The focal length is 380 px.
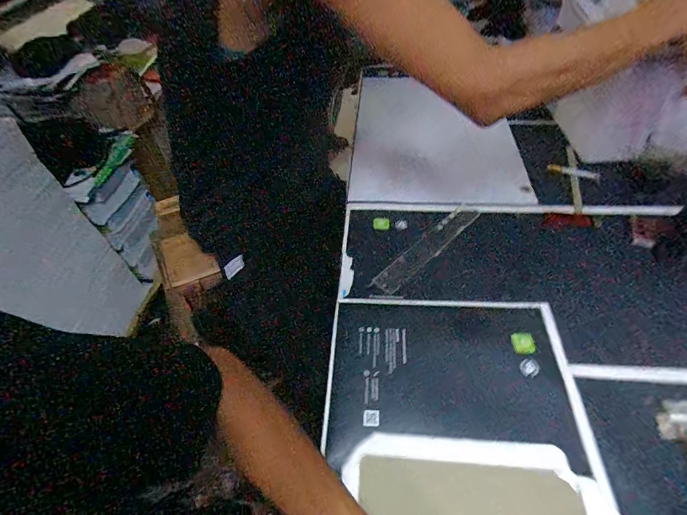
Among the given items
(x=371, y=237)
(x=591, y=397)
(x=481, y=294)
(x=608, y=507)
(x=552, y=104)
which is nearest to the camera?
(x=608, y=507)

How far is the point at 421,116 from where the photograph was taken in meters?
0.72

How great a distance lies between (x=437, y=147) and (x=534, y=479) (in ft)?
1.98

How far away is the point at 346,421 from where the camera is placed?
16.49 inches

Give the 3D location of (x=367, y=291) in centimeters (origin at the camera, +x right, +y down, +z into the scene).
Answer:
(3.5, 4.9, 53.7)

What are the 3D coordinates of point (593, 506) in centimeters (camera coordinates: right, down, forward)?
(23.7, 23.6, 35.5)

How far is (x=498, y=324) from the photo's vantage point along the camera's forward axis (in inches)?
19.17

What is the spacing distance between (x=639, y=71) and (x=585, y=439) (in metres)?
0.60

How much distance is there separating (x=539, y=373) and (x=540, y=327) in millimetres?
61

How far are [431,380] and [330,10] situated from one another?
39.5 centimetres

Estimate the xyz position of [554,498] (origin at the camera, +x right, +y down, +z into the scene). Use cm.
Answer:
(20.4, 23.3, 36.3)

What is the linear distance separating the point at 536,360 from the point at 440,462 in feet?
0.57

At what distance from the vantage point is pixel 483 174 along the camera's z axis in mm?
794

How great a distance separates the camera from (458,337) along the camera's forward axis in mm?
480

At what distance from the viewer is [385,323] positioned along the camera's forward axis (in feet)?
1.64

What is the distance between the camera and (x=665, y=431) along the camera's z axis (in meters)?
0.39

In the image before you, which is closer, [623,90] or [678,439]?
[678,439]

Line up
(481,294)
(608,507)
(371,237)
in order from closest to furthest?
(608,507), (481,294), (371,237)

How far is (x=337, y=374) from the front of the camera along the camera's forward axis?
1.494ft

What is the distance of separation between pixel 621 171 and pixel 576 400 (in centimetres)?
44.3

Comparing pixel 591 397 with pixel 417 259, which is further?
pixel 417 259

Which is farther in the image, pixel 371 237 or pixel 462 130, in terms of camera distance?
pixel 462 130

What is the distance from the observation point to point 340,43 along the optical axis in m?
0.36
